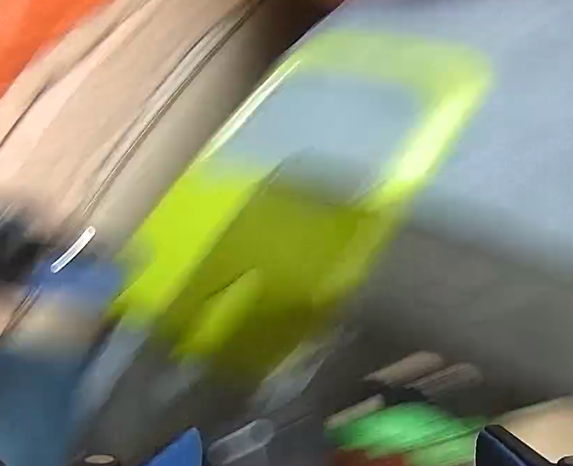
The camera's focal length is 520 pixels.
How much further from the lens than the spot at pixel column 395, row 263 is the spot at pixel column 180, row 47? 47.4 cm
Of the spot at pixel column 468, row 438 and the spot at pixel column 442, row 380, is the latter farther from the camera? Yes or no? yes
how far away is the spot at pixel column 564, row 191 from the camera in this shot 36.2 cm
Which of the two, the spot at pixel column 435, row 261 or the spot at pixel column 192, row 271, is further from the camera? the spot at pixel column 192, row 271
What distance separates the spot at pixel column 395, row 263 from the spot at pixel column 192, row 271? 16.3 cm
